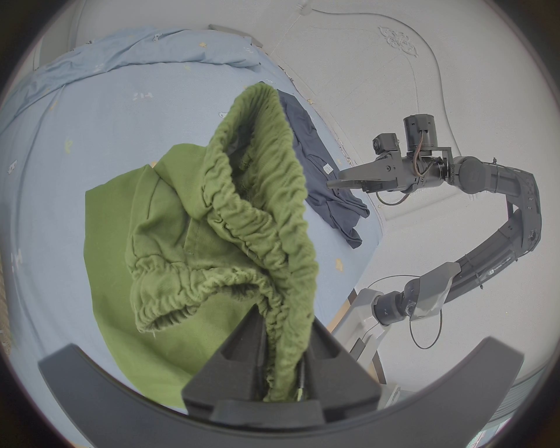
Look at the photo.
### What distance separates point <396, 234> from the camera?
57.5 centimeters

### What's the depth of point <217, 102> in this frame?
32.2 centimeters

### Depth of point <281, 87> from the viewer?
55.3 centimeters

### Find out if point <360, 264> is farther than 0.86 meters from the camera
no

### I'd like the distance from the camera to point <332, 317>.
31.4 centimeters

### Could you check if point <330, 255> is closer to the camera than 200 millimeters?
no

